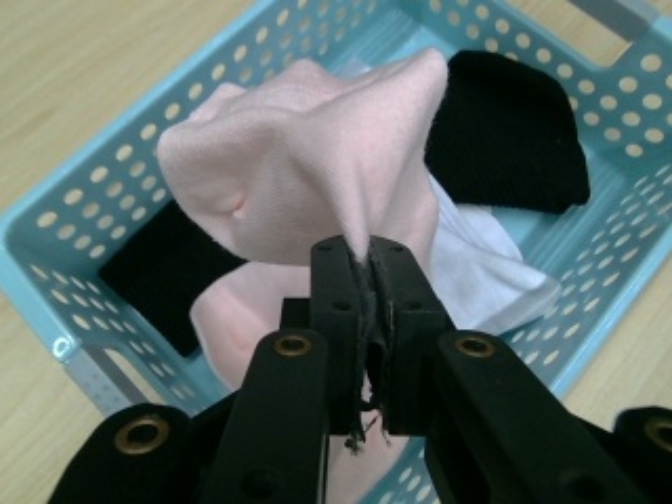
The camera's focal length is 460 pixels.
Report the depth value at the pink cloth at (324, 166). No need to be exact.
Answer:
Approximately 11 cm
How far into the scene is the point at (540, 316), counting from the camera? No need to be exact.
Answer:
Approximately 23 cm
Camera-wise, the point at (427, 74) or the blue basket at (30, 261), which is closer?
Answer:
The point at (427, 74)
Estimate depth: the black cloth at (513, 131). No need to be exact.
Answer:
Approximately 27 cm
